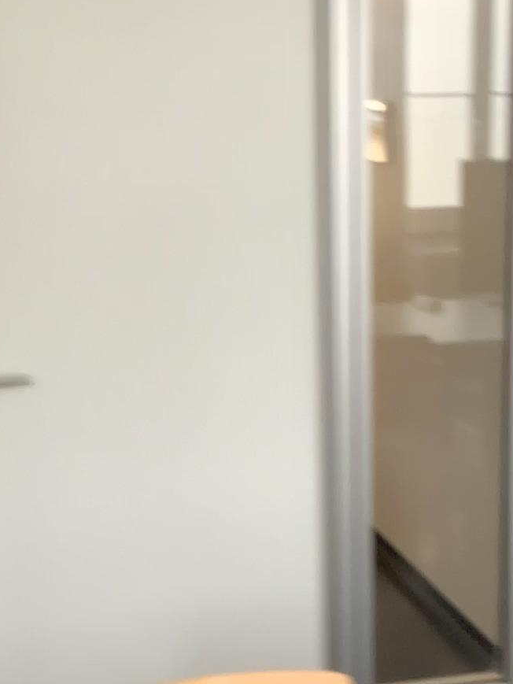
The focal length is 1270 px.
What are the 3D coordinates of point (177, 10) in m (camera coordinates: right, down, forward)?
(-0.18, -0.77, 2.99)

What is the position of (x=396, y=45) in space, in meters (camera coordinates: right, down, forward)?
(0.48, -1.02, 4.37)

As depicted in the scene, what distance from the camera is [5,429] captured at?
307 cm

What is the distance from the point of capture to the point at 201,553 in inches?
127

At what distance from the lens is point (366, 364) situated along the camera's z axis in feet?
15.5

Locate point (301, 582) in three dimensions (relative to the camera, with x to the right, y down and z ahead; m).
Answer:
(0.12, 0.63, 3.29)

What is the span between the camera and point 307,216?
3.14 meters

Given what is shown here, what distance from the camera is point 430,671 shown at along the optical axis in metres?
3.86

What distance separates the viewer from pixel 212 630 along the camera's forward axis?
3.26 meters

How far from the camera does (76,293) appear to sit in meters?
3.05

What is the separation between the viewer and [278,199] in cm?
312

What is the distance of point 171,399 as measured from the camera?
3140mm
